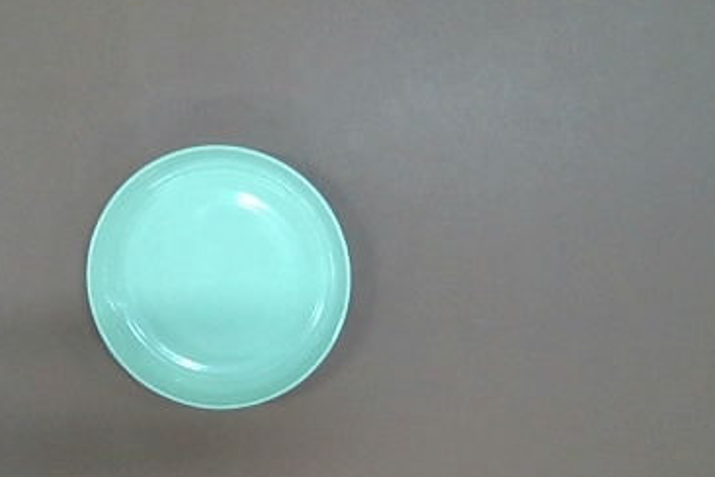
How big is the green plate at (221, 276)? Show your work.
Actual size ≈ 19.9 cm
Opposite edges: (125, 183), (314, 373)
Size in the image = √((314 - 125)² + (373 - 183)²) = 268 px
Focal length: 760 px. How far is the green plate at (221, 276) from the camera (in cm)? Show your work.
Distance = focal length · actual size / size in the image = 760 · 19.9 / 268 = 56.4 cm
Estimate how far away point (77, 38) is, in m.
0.562
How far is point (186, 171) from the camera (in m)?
0.568
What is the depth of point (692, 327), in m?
0.590
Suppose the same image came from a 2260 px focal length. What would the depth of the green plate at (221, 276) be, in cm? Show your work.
Distance = focal length · actual size / size in the image = 2260 · 19.9 / 268 = 167.8 cm
